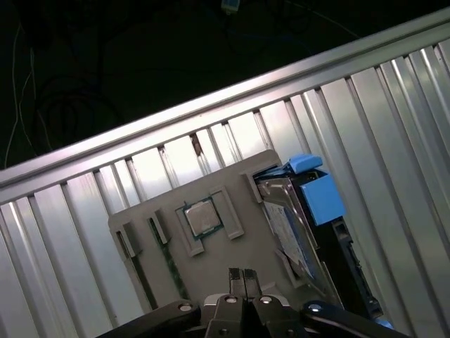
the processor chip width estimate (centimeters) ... 3.2
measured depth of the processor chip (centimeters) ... 30.6
